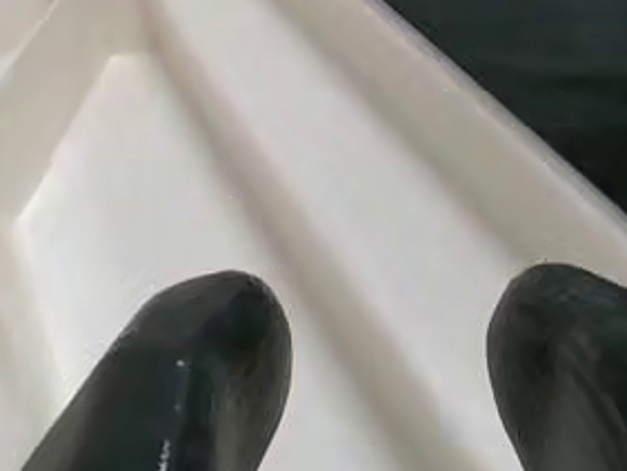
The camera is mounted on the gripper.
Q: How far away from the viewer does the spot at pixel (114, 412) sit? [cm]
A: approximately 6.6 cm
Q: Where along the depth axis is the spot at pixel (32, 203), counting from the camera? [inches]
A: approximately 8.0 in
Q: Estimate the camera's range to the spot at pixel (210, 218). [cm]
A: approximately 18.9 cm
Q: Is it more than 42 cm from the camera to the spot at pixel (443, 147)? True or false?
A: false
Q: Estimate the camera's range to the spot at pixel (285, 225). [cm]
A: approximately 17.8 cm
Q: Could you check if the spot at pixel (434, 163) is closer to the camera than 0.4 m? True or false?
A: true
